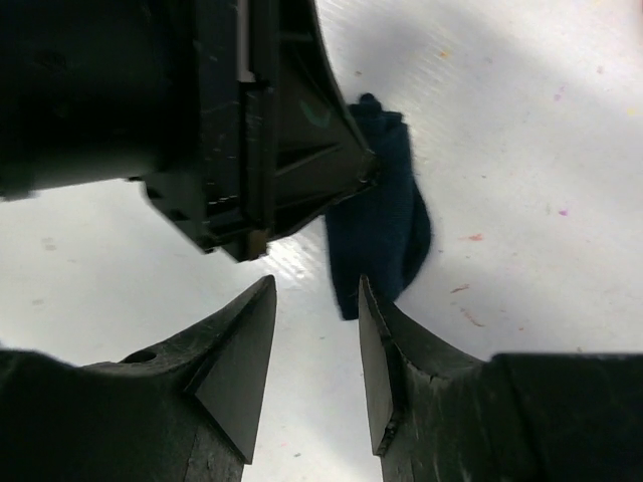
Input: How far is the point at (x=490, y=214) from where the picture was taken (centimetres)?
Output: It's 19.6 centimetres away.
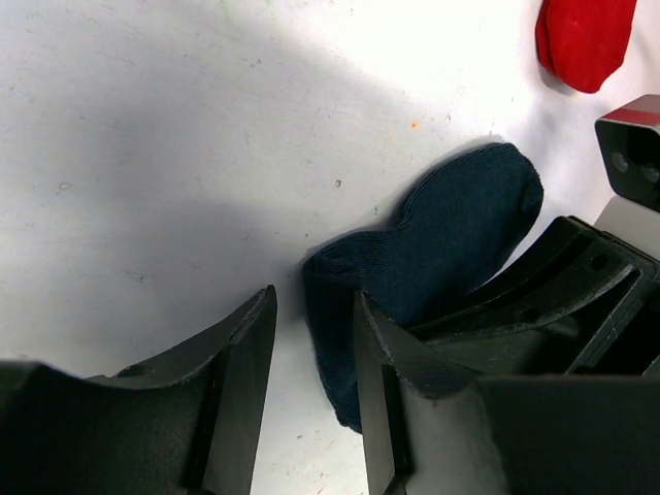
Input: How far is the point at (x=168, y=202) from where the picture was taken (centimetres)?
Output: It's 11.7 centimetres away.
